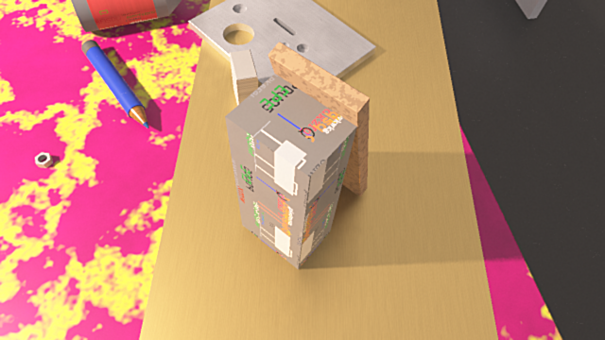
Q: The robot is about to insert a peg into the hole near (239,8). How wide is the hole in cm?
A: 1.7 cm
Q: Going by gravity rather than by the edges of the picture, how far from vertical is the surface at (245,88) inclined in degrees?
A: 0 deg
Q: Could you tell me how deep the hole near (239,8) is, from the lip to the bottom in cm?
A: 0.7 cm
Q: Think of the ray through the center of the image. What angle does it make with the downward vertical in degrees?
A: 31 deg
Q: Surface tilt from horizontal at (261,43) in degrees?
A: 0 deg
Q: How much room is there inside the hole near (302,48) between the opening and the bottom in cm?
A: 0.7 cm
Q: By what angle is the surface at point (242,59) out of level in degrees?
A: 0 deg
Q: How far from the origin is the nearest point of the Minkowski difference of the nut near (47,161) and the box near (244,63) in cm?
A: 18.6 cm
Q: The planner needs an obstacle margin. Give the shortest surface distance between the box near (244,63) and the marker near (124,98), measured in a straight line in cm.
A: 9.2 cm
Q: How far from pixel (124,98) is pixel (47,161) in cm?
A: 9.4 cm
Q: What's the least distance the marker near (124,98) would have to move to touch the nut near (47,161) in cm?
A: 8.1 cm
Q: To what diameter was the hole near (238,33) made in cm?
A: 3.6 cm
